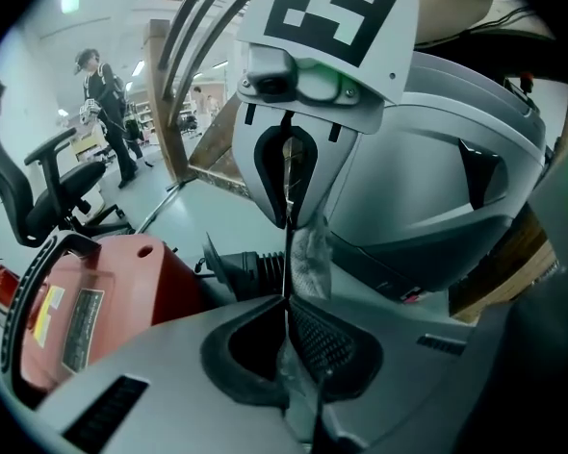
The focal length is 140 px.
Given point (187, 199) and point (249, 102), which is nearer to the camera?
point (249, 102)

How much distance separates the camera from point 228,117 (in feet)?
2.024

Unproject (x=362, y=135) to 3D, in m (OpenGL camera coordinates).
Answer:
(0.192, 0.225, -0.295)

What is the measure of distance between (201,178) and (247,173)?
3.999 ft

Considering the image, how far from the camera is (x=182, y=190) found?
0.985 m

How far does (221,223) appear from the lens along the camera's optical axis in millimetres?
741

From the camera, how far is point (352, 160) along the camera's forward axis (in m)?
0.348

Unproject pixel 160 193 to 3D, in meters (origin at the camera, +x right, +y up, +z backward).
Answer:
(-1.006, 0.268, -0.960)

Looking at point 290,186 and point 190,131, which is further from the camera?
point 190,131

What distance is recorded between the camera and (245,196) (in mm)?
899

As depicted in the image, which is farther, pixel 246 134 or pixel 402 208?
pixel 402 208

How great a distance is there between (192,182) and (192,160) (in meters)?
0.186

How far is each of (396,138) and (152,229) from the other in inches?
44.15

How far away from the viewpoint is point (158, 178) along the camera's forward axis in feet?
3.874

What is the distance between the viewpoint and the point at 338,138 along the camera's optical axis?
0.090 metres

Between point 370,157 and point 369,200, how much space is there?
0.116 m

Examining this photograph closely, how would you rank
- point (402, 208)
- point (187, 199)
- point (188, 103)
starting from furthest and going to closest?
1. point (188, 103)
2. point (187, 199)
3. point (402, 208)

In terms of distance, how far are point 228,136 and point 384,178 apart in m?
0.773

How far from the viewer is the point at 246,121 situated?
3.74 inches

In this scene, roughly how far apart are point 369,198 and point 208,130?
3.108 ft

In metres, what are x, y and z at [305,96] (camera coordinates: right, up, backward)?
(0.014, 0.083, -0.073)

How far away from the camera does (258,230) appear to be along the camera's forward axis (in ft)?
2.359

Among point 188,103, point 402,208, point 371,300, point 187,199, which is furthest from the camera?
point 188,103
